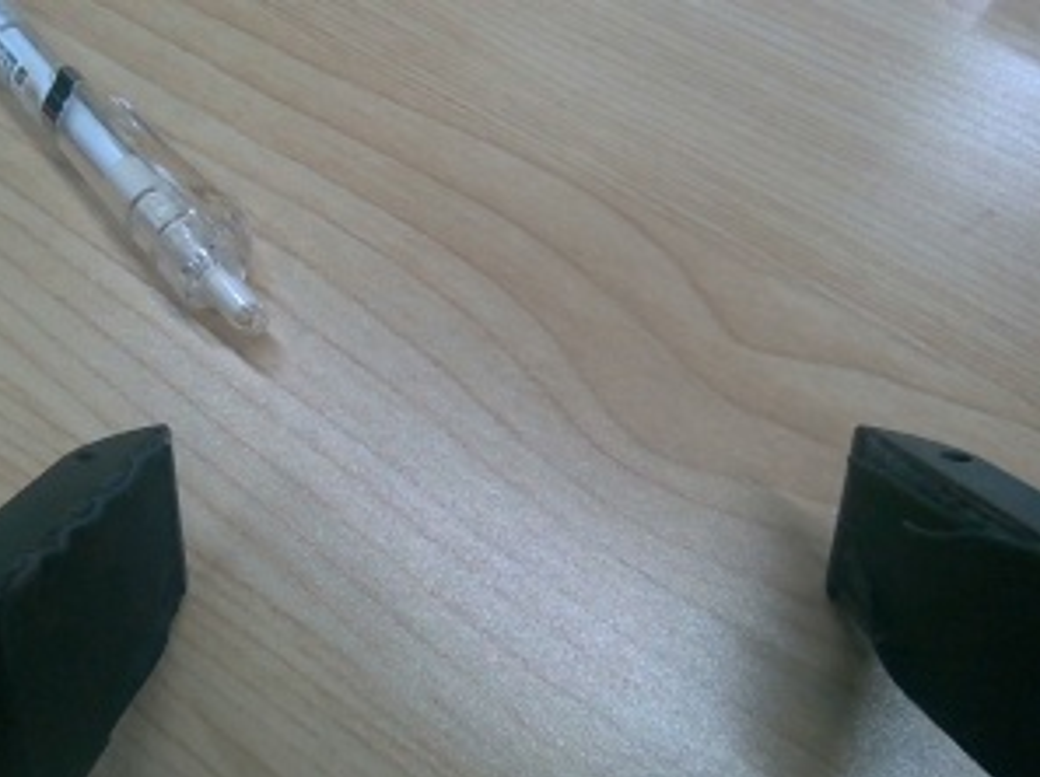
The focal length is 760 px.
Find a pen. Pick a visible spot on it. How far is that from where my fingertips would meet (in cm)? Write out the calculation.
Where the fingertips would meet: pixel (500, 463), depth ≈ 11.2 cm
Pen: pixel (180, 218), depth ≈ 11.8 cm
Forward = object depth - fingertip depth = 11.8 - 11.2 = 0.6 cm
Right of the fingertips ≈ -4.9 cm
Down from the fingertips ≈ -3.8 cm
Total distance = sqrt(forward^2 + right^2 + down^2) = sqrt(0.6^2 + (-4.9)^2 + (-3.8)^2) = 6.2 cm
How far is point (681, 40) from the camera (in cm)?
15.2
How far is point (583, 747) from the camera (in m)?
0.093
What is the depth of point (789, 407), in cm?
11.3
